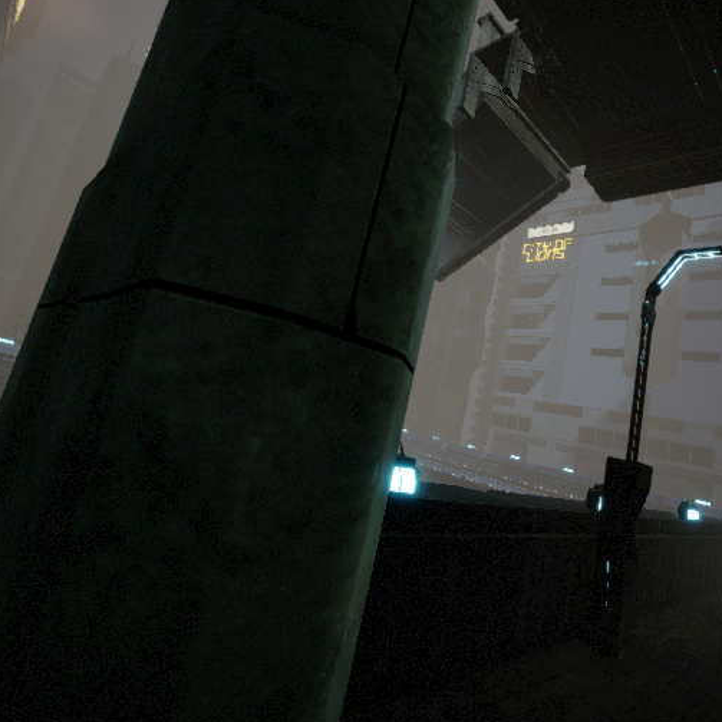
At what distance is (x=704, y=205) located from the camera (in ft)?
213

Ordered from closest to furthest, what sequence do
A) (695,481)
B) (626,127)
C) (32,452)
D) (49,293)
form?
(32,452), (49,293), (626,127), (695,481)

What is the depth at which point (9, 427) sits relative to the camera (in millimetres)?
1788

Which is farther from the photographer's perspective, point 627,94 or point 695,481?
point 695,481

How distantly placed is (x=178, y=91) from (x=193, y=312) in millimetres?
810

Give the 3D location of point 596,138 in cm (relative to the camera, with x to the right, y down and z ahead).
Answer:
(617, -585, 1134)

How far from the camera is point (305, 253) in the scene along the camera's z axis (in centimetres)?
93

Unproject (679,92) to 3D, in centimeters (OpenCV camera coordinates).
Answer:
(698, -588, 930)

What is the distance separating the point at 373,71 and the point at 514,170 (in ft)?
46.8

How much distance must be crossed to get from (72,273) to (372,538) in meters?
1.48

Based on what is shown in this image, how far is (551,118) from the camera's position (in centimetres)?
1227

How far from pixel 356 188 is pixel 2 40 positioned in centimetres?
8650

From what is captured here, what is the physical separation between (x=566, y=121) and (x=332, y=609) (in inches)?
515

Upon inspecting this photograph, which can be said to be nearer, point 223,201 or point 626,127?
point 223,201

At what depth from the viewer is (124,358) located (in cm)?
91

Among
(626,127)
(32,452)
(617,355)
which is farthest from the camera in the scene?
(617,355)

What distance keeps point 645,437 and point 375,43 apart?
8095 centimetres

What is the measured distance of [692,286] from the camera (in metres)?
63.8

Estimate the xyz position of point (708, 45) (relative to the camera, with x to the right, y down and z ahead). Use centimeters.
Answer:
(669, -609, 809)

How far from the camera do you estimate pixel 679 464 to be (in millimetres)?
60657

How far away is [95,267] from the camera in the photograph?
1.44 meters

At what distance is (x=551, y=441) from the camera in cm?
7425
